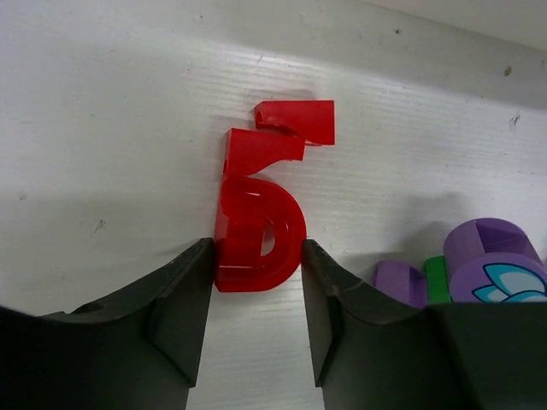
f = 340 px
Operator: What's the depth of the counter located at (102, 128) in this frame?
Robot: 13.4 cm.
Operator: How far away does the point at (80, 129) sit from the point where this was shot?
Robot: 13.2 cm.
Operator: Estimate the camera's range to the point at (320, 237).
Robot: 16.6 cm.
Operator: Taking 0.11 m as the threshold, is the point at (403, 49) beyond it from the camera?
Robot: Yep.
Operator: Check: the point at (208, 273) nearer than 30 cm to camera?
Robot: Yep.
